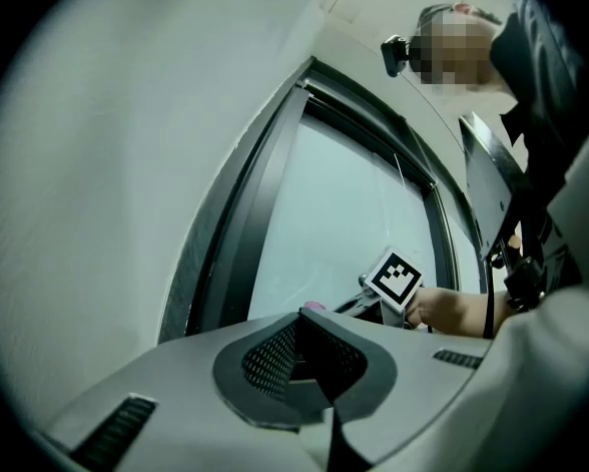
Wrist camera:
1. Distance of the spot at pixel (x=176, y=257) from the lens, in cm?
Looks like 15cm.
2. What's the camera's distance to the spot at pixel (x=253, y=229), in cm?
It's about 20cm away.
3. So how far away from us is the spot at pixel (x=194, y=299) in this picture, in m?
Its depth is about 0.15m.
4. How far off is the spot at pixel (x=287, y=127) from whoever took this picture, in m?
0.30m, roughly.
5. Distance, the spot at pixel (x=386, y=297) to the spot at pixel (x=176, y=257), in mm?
Looks like 263mm.
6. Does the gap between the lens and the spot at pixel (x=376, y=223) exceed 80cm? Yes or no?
no
